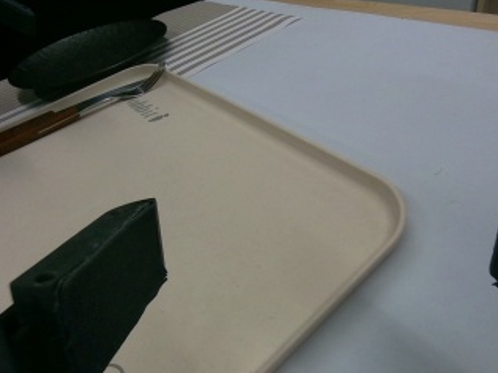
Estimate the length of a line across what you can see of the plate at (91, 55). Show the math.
Physical size: about 19.6 cm
Opposite edges: (18, 86), (162, 24)
Size in pixels = sqrt((162 - 18)^2 + (86 - 24)^2) = 157 px
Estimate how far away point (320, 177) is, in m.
0.220
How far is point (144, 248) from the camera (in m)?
0.079
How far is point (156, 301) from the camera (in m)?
0.173
